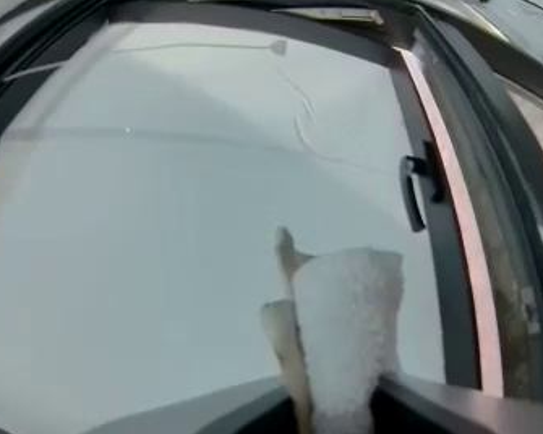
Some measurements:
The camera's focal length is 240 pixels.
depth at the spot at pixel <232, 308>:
0.202 meters.
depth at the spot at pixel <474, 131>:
0.232 meters.
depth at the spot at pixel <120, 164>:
0.262 meters.
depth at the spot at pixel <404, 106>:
0.383 meters.
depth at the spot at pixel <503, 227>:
0.182 meters.
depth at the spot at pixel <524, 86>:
0.462 meters.
